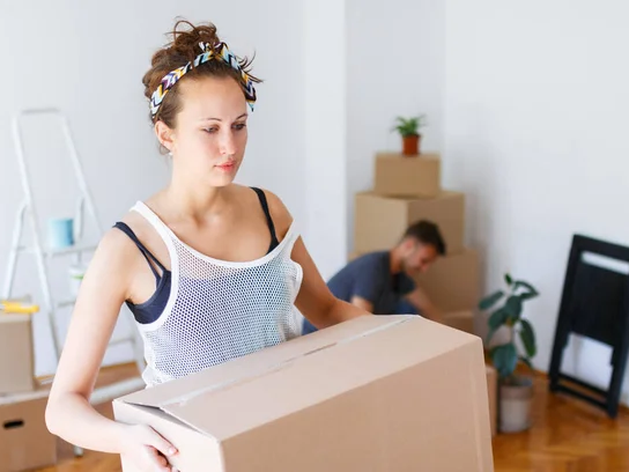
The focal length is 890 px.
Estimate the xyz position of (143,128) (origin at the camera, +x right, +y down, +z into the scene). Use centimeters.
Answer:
(-82, -52, 429)

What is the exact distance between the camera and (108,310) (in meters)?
1.33

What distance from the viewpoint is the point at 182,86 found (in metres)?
1.38

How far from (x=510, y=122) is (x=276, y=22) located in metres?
1.29

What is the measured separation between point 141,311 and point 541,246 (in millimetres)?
3057

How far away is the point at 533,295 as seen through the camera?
368 cm

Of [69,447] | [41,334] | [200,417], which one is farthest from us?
[41,334]

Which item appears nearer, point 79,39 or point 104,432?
point 104,432

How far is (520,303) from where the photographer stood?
366cm

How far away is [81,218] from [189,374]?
9.30ft

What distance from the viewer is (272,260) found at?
1.50 metres

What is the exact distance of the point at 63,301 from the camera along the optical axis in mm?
3951

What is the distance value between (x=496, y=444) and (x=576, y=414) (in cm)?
50

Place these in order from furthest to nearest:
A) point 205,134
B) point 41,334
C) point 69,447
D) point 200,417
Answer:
point 41,334, point 69,447, point 205,134, point 200,417

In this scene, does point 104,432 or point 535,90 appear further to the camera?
point 535,90

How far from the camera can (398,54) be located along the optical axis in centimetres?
437

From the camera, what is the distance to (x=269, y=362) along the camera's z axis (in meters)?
1.28

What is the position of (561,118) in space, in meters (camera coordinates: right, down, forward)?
(1.10, -0.52, 3.93)

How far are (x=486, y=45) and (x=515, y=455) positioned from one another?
1.97 meters

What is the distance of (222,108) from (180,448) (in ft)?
1.78

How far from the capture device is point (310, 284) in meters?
1.60

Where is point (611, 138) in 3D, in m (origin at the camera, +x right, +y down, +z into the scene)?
(1.24, -0.41, 3.69)
